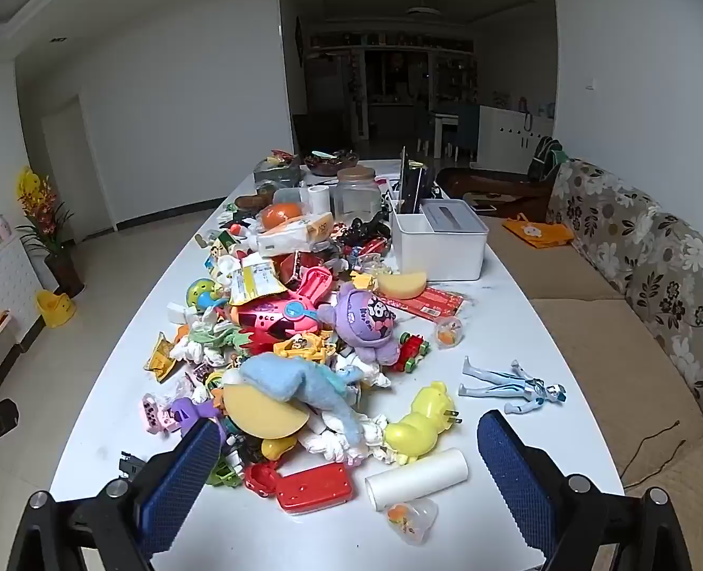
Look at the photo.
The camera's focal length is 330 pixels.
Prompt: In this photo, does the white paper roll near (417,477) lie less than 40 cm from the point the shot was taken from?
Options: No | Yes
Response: Yes

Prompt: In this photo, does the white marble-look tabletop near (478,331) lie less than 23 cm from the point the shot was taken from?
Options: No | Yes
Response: No

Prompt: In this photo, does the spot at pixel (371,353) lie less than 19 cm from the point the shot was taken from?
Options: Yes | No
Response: No

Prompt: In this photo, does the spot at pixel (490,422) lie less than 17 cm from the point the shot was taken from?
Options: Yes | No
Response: Yes

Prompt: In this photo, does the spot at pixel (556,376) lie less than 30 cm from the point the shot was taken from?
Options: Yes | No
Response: No

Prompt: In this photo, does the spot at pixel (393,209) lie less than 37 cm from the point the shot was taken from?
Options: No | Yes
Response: No

